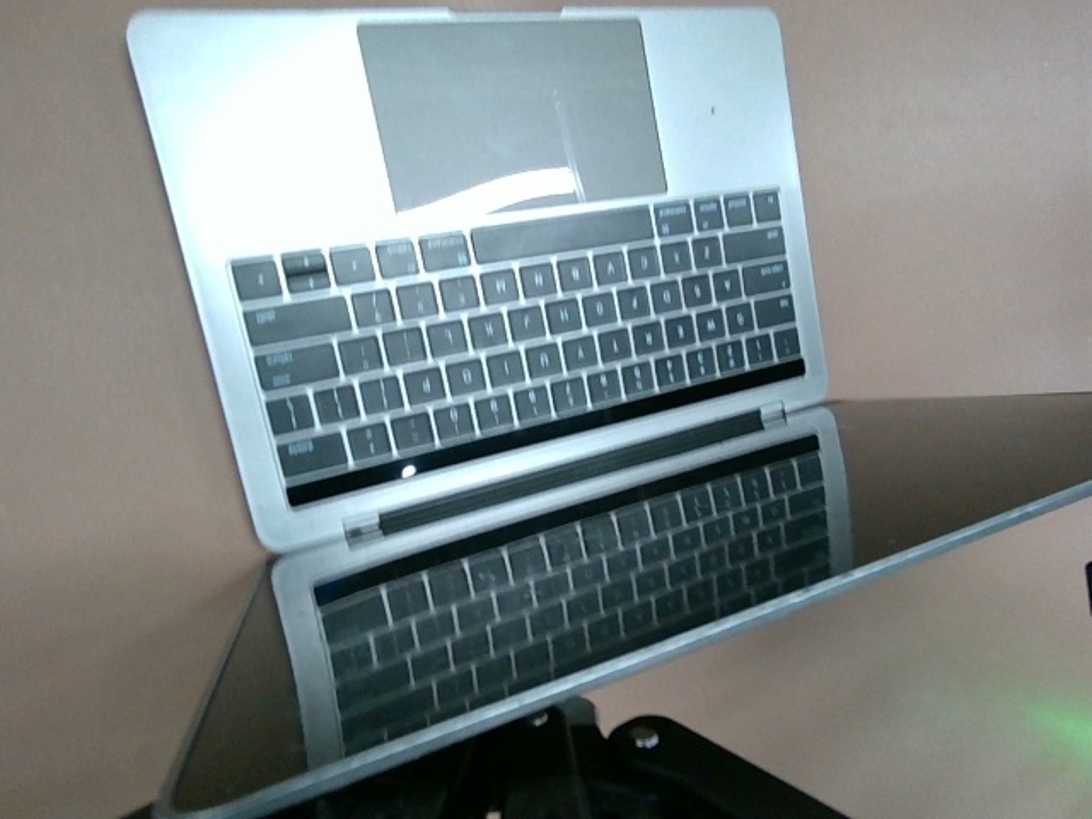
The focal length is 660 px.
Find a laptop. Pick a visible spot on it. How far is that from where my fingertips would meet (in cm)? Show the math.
Where the fingertips would meet: at (509, 666), depth ≈ 16.4 cm
Laptop: at (495, 248), depth ≈ 29.8 cm
Ahead = object depth - fingertip depth = 29.8 - 16.4 = 13.4 cm
Right of the fingertips ≈ -1.5 cm
Down from the fingertips ≈ -13.8 cm
Distance = √(ahead² + right² + down²) = √(13.4² + (-1.5)² + (-13.8)²) = 19.3 cm
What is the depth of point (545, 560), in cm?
19.6
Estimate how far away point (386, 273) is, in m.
0.282
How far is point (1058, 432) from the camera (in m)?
0.207
